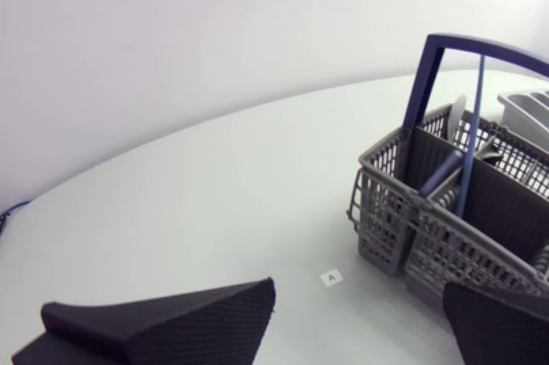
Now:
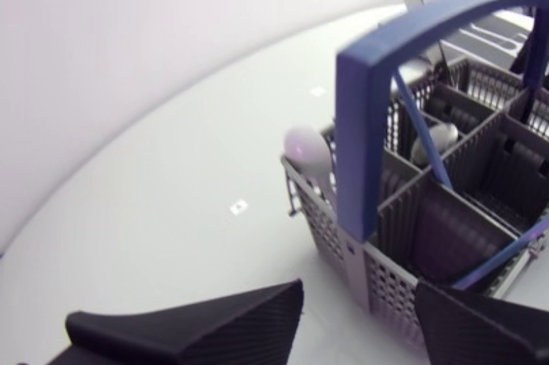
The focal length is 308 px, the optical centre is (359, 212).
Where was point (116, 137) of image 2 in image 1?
[188, 126]
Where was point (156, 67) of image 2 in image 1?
[254, 66]
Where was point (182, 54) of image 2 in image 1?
[285, 62]
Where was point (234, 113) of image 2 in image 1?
[335, 152]
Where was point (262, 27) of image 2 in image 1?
[374, 59]
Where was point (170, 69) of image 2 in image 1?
[268, 74]
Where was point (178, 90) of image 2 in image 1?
[270, 98]
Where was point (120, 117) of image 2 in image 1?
[199, 106]
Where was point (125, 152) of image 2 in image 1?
[198, 151]
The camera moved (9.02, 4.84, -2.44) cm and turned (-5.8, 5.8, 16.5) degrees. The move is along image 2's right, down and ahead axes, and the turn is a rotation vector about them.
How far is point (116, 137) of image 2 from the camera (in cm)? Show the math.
In image 1: (188, 126)
Lens distortion: too large to triangulate
Depth ≈ 46.0 cm
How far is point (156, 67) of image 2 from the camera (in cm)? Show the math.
In image 1: (254, 66)
Lens distortion: too large to triangulate
Depth ≈ 45.4 cm
